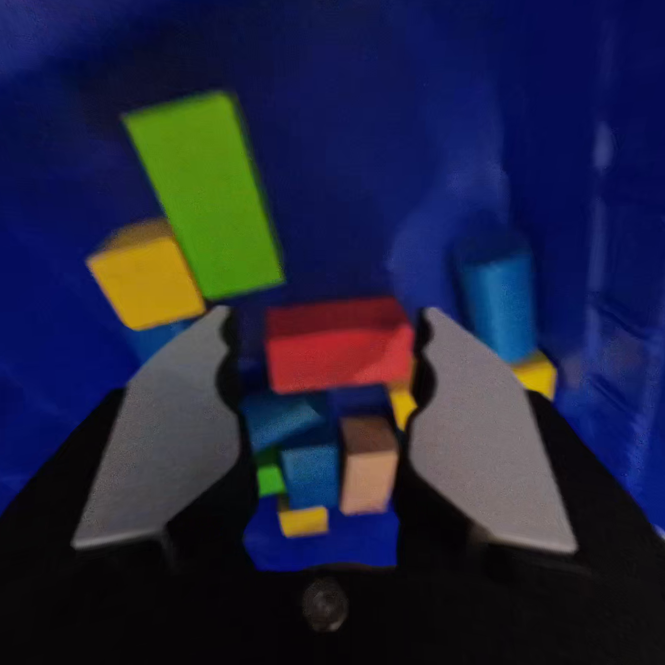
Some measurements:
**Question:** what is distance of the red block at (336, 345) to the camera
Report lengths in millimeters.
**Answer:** 163 millimeters from the camera.

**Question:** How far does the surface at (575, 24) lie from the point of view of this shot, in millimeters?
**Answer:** The surface at (575, 24) sits about 104 millimeters away.

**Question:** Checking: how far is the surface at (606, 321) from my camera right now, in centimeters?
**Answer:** The surface at (606, 321) sits about 14 centimeters away.

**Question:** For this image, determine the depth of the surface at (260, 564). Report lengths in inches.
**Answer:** Maybe 10 inches.

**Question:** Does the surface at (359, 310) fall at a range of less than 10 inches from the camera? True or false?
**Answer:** True.

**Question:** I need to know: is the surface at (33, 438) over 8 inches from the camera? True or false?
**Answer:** False.

